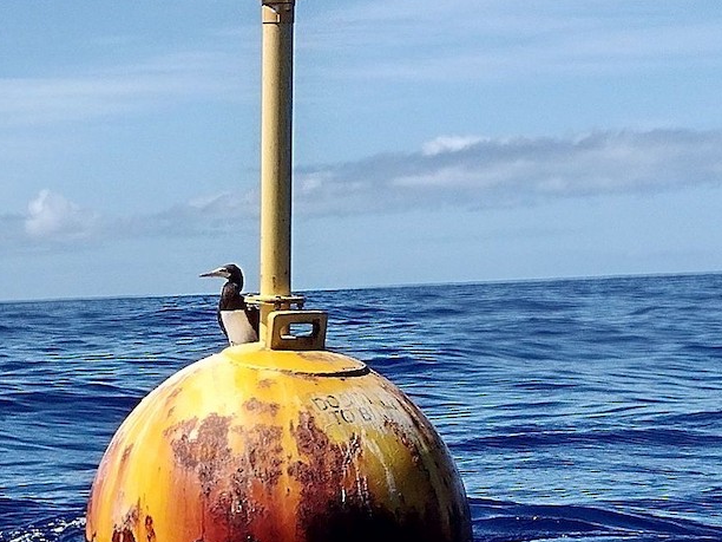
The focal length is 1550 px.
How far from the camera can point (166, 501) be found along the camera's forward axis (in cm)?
778

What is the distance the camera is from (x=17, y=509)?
10.7m

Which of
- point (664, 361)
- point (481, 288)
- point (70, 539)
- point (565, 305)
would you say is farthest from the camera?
point (481, 288)

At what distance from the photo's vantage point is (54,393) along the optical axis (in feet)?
58.7

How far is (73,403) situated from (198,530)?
9.94m

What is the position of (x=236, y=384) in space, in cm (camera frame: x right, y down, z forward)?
(-63, 57, 784)

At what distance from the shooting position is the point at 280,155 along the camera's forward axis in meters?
8.46

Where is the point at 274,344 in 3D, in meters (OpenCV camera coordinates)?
(-0.46, 0.39, 8.18)

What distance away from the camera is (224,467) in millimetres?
7628

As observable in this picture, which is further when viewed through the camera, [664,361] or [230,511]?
[664,361]

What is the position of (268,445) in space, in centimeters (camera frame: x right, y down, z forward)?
(-46, 86, 760)

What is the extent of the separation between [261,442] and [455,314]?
28222mm

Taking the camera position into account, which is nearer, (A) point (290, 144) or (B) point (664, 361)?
(A) point (290, 144)

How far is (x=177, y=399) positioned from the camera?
7965mm

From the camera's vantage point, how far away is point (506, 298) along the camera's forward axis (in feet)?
160

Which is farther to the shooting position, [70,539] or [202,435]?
[70,539]

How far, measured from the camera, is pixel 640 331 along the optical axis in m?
29.3

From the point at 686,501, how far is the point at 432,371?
378 inches

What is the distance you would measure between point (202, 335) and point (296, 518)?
20.8 meters

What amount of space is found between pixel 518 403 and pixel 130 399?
4396mm

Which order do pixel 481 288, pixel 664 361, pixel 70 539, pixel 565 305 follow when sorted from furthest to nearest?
pixel 481 288 → pixel 565 305 → pixel 664 361 → pixel 70 539

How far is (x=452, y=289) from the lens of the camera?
64841 mm

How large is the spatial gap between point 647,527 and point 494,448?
3.72m
